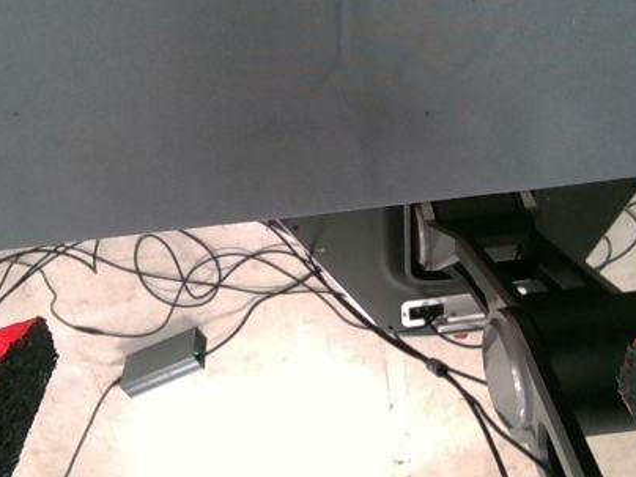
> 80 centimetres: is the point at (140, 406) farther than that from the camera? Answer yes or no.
yes
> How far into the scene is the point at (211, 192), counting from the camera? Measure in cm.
The point at (211, 192) sits about 25.0 centimetres away.
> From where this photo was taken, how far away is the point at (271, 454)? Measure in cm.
It's roughly 174.3 centimetres from the lens.
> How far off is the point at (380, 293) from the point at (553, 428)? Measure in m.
Just about 0.542 metres.
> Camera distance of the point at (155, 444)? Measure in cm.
Its depth is about 168.6 centimetres.
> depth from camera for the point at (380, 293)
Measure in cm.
Looks like 101.8 centimetres.
